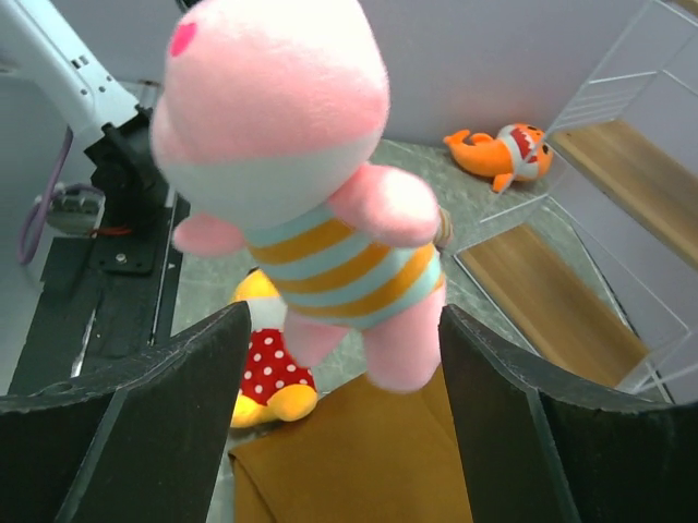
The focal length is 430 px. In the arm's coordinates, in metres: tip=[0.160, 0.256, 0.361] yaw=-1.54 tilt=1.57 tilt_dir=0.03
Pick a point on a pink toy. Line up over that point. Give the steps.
Pink toy: pixel (273, 109)
Where the gripper would land: (261, 490)
Offset right in the image: about -0.034 m (measured in the arm's xy plane; from this camera angle, the point appears right of the landing spot)
Offset up in the image: about 0.033 m
Image right, in the arm's axes = (cos(yaw), sin(yaw)) = (cos(-1.54), sin(-1.54)) = (0.031, -1.000)
Image up, in the arm's axes = (-sin(yaw), cos(yaw)) = (1.000, 0.031)
Move = offset right * image right + offset up * image up = -0.034 * (0.031, -1.000) + 0.033 * (1.000, 0.031) = (0.032, 0.035) m
Target = tip + move = (0.160, 0.256) + (0.032, 0.035) = (0.192, 0.291) m
Length of the move = sqrt(0.032^2 + 0.035^2) = 0.047 m
Lined up already (within 0.02 m)? 0.047 >= 0.02, so no
